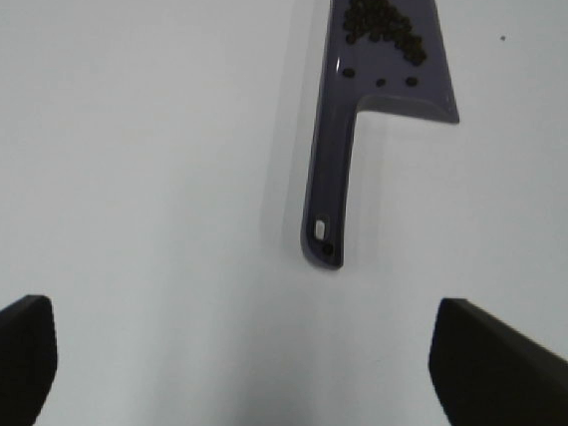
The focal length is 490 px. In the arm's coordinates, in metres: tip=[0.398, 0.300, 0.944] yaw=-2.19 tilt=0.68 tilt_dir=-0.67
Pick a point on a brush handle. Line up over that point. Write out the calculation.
Brush handle: pixel (327, 185)
Where the gripper would land: (224, 351)
Gap right in the image ≈ 0.073 m
Gap up in the image ≈ 0.121 m
Image right, in the arm's axes = (cos(yaw), sin(yaw)) = (cos(-2.19), sin(-2.19)) = (-0.580, -0.814)
Image up, in the arm's axes = (-sin(yaw), cos(yaw)) = (0.814, -0.580)
Move = gap right × image right + gap up × image up = 0.073 × (-0.580, -0.814) + 0.121 × (0.814, -0.580) = (0.056, -0.130) m
Target = tip + move = (0.398, 0.300) + (0.056, -0.130) = (0.454, 0.170) m
Length of the move = √(0.056² + (-0.130)²) = 0.142 m
Lined up before moving (within 0.02 m)? 0.142 ≥ 0.02, so no
